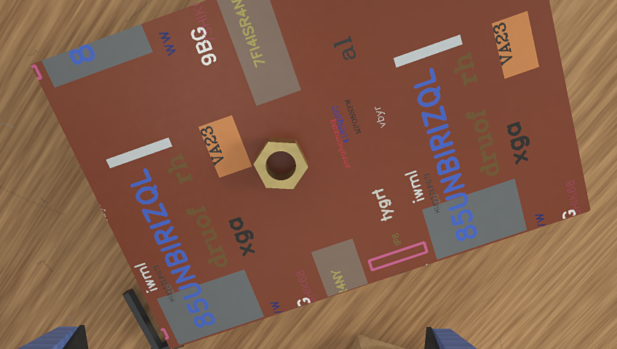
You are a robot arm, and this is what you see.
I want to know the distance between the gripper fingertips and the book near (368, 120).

12.4 cm

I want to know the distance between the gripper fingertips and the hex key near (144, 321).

17.2 cm

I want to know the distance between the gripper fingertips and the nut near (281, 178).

10.7 cm

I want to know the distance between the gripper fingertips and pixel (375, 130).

12.4 cm

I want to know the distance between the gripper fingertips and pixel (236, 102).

12.0 cm

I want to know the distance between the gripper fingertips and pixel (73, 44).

17.7 cm

